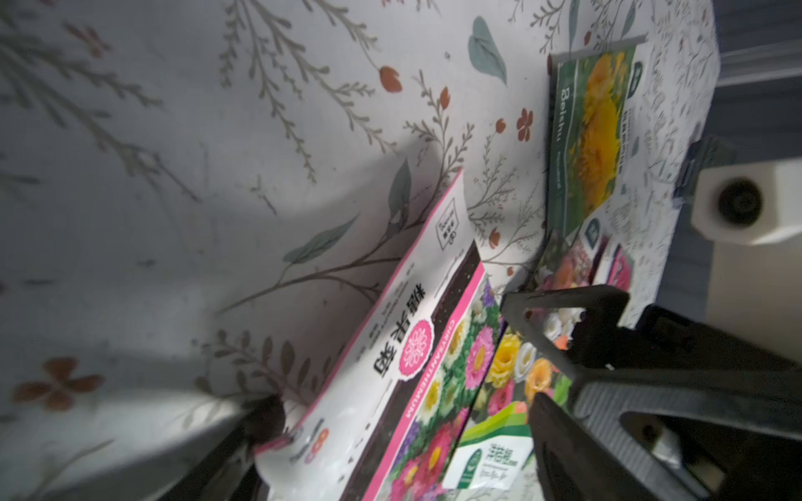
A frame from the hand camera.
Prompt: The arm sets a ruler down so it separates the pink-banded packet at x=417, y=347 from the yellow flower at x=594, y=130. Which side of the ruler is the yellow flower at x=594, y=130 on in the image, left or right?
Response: Right.

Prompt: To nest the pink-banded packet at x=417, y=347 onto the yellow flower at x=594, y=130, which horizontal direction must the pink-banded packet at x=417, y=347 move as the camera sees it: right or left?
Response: Right.

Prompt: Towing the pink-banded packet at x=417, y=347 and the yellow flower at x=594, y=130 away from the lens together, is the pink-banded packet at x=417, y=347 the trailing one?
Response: Yes.

